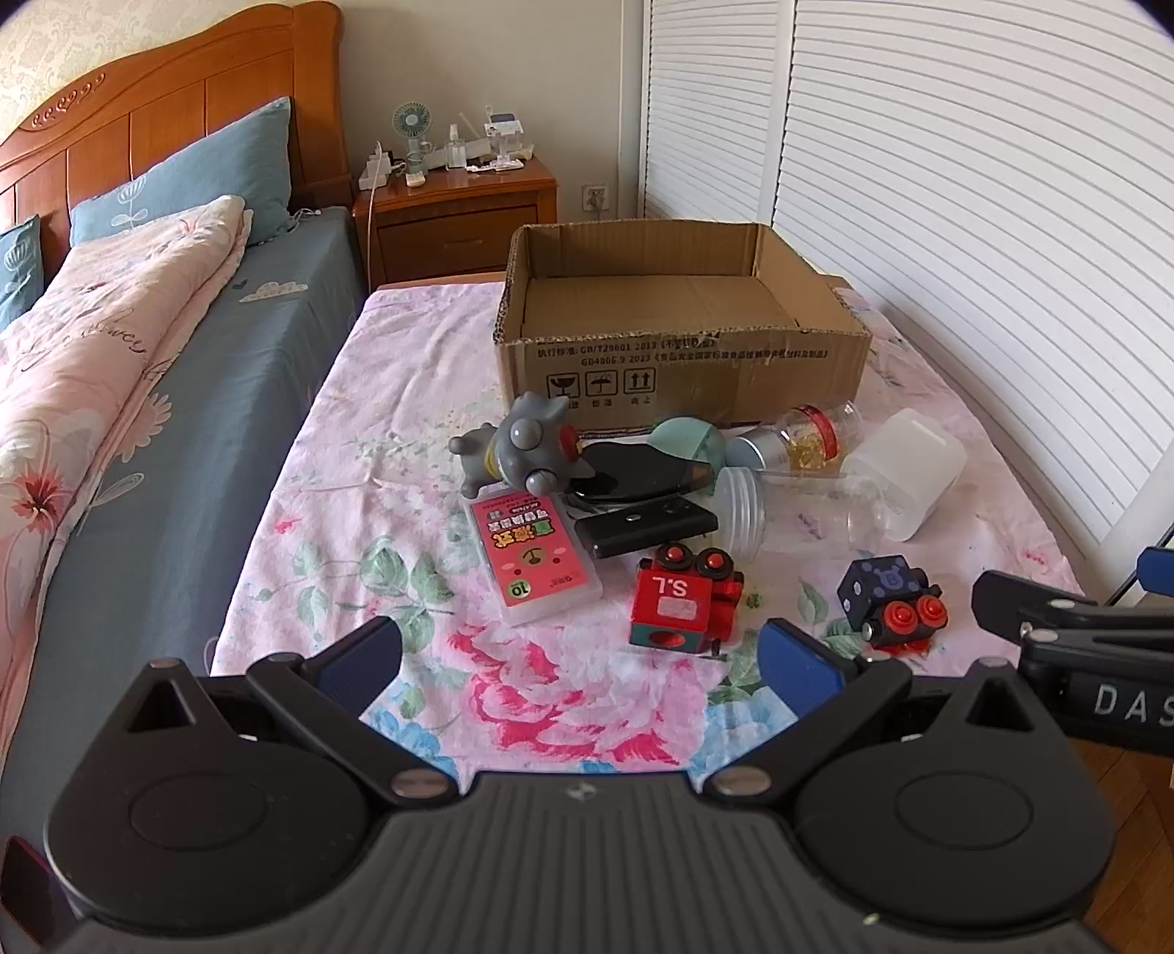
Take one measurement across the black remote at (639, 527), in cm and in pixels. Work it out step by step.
Physical span ≈ 7.0 cm
Opposite edges: (581, 541), (710, 511)
Apparent span = sqrt((710 - 581)^2 + (541 - 511)^2) = 132 px
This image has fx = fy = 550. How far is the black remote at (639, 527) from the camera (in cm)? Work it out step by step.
Depth = focal length * physical span / apparent span = 550 * 7.0 / 132 = 29.2 cm
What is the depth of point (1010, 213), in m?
0.389
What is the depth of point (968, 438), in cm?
36.7
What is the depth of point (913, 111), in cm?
45.9
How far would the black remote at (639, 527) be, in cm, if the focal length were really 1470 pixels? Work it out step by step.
Depth = focal length * physical span / apparent span = 1470 * 7.0 / 132 = 78.0 cm
